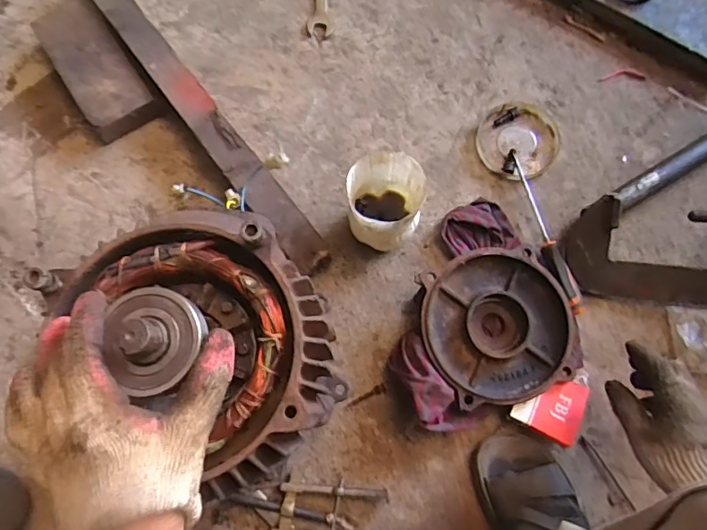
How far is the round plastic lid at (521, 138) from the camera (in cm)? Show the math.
Opposite edges: (474, 140), (559, 140)
Physical size ≈ 12.4 cm
Size in pixels = 559 - 474 = 85 px
Focal length ≈ 510 px
Depth = focal length × physical size / size in pixels = 510 × 12.4 / 85 = 74.4 cm
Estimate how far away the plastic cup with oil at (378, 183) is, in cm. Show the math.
Opposite edges: (386, 151), (386, 252)
Physical size ≈ 13.2 cm
Size in pixels = 252 - 151 = 101 px
Depth = focal length × physical size / size in pixels = 510 × 13.2 / 101 = 66.7 cm
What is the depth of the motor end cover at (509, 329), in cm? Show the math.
Opposite edges: (419, 329), (578, 329)
Physical size ≈ 20.2 cm
Size in pixels = 578 - 419 = 159 px
Depth = focal length × physical size / size in pixels = 510 × 20.2 / 159 = 64.8 cm
